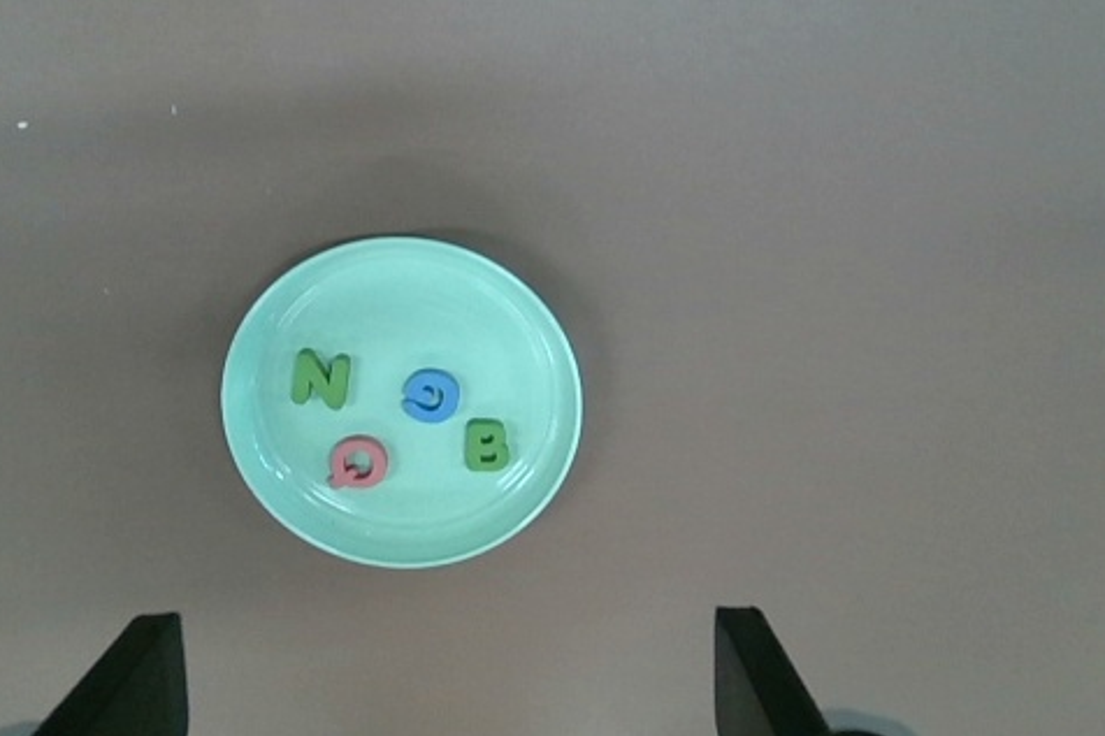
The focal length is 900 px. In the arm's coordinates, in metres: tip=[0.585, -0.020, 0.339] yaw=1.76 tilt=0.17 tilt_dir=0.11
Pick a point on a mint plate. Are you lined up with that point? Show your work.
Mint plate: at (402, 291)
Going straight down, the gripper lands at: (490, 231)
Offset right in the picture ≈ -0.048 m
Offset up in the picture ≈ -0.033 m
Picture right, in the arm's axes = (cos(yaw), sin(yaw)) = (cos(1.76), sin(1.76)) = (-0.188, 0.982)
Picture up, in the arm's axes = (-sin(yaw), cos(yaw)) = (-0.982, -0.188)
Move = offset right · picture right + offset up · picture up = -0.048 · (-0.188, 0.982) + (-0.033) · (-0.982, -0.188) = (0.041, -0.041) m
Target = tip + move = (0.585, -0.020) + (0.041, -0.041) = (0.626, -0.061) m
Length of the move = √(0.041² + (-0.041)²) = 0.058 m
Lined up (within 0.02 m)? 0.058 ≥ 0.02, so no
